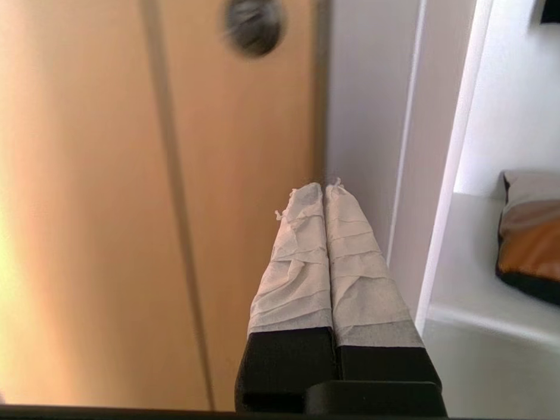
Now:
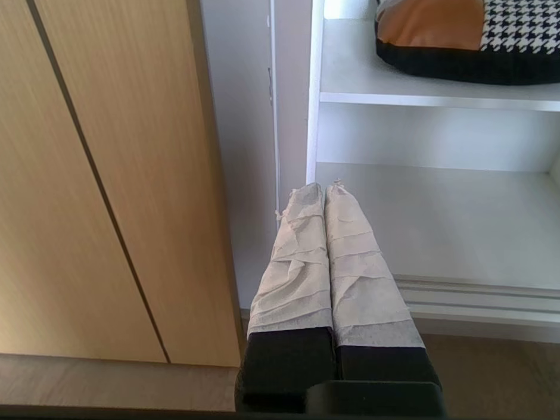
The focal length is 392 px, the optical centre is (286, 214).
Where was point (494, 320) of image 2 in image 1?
out of view
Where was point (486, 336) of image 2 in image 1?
out of view
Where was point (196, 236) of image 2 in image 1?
out of view
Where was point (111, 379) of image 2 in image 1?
out of view
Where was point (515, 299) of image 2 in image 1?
out of view
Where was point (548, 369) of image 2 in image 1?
out of view
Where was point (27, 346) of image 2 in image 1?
out of view
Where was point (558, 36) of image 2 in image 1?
out of view
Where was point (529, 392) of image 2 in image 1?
out of view
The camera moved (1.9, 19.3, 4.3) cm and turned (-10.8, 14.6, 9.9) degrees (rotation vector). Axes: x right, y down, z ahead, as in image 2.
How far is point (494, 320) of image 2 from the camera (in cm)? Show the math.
Same point in image 1: out of view, so can't triangulate
Depth by eye ~ 81.8 cm
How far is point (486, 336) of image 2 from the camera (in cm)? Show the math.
Same point in image 1: out of view, so can't triangulate
Depth by eye ~ 85.0 cm
